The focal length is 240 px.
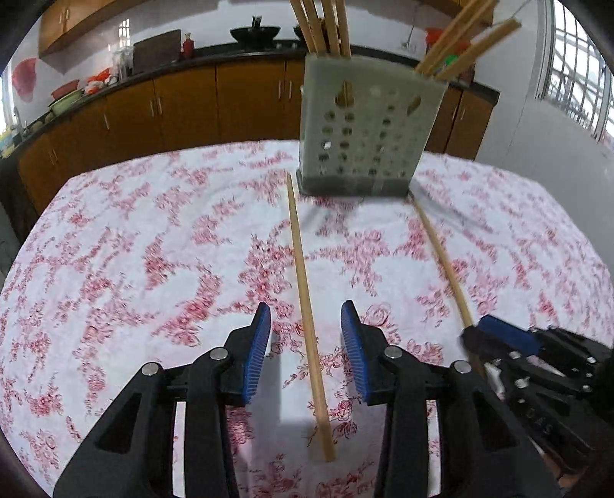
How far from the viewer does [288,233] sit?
0.205 m

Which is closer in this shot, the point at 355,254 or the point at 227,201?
the point at 355,254

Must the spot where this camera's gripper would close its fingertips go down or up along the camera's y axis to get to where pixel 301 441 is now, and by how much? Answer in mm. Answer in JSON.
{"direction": "down", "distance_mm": 72}

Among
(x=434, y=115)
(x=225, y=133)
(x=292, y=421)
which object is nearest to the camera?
(x=292, y=421)

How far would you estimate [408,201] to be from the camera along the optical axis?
25.6 cm

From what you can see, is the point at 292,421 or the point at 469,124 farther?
the point at 469,124

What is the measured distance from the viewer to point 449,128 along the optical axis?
4.287ft

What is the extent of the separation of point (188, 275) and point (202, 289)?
19mm

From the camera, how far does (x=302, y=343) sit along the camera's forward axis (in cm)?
14.1

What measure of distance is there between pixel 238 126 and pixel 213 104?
211 mm

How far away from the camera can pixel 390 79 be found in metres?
0.151

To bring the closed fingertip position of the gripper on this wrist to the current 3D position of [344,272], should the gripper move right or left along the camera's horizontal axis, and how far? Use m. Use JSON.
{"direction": "right", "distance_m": 0.030}

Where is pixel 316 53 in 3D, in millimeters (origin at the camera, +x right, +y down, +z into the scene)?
(8, -149, 134)

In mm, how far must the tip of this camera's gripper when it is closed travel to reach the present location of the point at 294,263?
58

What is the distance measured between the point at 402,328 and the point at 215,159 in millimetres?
298

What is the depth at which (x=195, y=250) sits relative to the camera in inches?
7.31

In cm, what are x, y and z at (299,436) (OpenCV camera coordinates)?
(-0.4, 10.4, 10.1)

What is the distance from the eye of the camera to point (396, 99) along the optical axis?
0.549ft

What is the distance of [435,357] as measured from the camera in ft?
0.440

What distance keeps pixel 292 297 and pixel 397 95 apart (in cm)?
19.1

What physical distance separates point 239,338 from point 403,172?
0.236 m

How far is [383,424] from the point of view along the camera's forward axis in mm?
106

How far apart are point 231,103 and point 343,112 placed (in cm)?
124.1

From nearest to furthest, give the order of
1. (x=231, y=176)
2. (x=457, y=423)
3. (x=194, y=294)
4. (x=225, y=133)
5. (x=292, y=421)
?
(x=457, y=423), (x=292, y=421), (x=194, y=294), (x=231, y=176), (x=225, y=133)

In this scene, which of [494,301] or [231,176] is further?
[231,176]

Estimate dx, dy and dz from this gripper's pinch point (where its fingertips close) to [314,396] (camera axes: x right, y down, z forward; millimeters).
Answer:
(5, 51, -12)

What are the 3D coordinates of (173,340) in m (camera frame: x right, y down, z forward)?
(-0.089, 0.062, 0.132)
